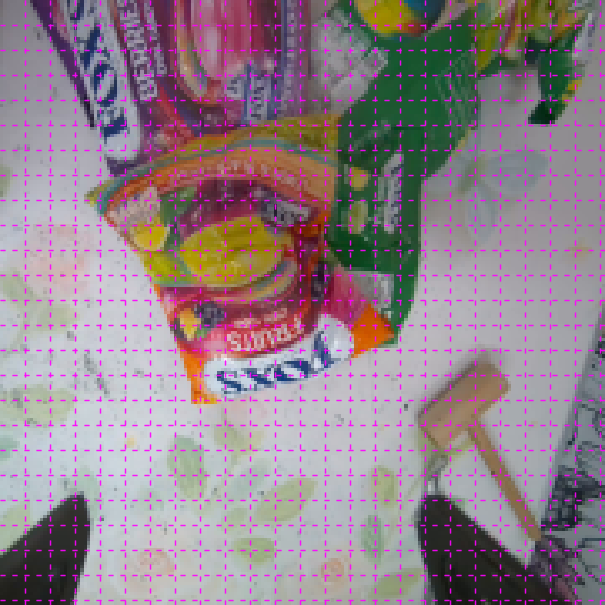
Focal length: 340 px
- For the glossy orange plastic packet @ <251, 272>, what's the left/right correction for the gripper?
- right by 0.1 cm
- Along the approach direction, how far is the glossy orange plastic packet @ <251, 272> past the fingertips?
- 9.6 cm
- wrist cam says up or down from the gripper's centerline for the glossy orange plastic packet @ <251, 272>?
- up
